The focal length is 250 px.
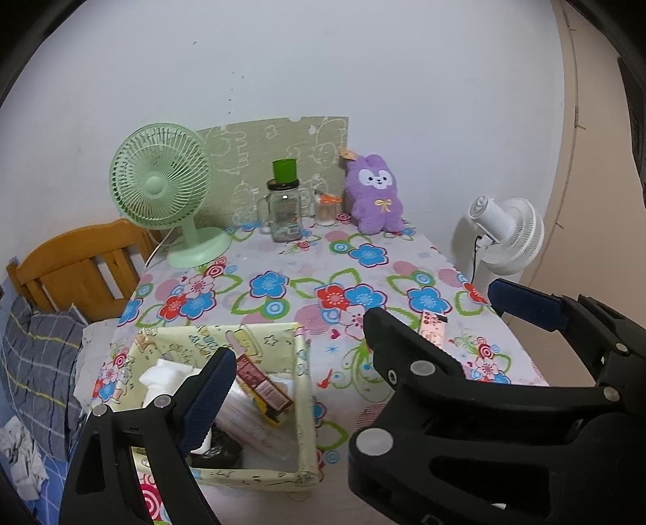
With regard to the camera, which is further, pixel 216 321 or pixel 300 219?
pixel 300 219

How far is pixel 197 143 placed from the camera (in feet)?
1.127

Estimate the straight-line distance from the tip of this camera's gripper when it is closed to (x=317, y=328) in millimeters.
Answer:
238

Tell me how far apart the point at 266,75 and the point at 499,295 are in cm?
64.3

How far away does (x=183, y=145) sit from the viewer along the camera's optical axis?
0.328m

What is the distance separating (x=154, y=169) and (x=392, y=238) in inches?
21.03

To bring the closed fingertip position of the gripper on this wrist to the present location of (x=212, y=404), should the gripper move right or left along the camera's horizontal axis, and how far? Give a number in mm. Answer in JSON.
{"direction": "left", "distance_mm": 46}

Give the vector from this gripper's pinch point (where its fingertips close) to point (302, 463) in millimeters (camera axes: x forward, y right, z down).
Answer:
(11, -16, 93)

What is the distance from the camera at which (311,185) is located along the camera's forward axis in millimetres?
645

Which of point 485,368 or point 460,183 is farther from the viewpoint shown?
point 460,183

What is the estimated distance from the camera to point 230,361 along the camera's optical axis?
0.354ft

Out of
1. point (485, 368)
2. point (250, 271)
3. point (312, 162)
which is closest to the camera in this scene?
point (485, 368)

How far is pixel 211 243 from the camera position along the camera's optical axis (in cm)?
53.8

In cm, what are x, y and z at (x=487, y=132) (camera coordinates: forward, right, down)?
(61.2, 56.8, -52.4)

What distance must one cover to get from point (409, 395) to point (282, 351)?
8.43 inches

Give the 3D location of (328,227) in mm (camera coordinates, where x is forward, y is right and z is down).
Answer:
(626, 8, -138)

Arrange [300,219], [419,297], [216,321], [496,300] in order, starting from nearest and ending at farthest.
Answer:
[496,300], [216,321], [419,297], [300,219]

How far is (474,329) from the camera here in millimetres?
351

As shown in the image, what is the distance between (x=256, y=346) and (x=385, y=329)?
0.192 meters

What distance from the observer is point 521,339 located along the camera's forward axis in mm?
1103

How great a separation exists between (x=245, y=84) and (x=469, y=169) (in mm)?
745

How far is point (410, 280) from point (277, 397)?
13.33 inches

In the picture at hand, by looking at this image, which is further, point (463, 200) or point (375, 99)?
point (463, 200)

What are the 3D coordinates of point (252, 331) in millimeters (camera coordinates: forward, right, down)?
(240, -73, 50)

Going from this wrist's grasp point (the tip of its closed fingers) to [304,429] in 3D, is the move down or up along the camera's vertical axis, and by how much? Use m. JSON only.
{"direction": "down", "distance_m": 0.075}

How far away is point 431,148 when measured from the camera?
0.633m

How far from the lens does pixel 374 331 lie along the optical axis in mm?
99
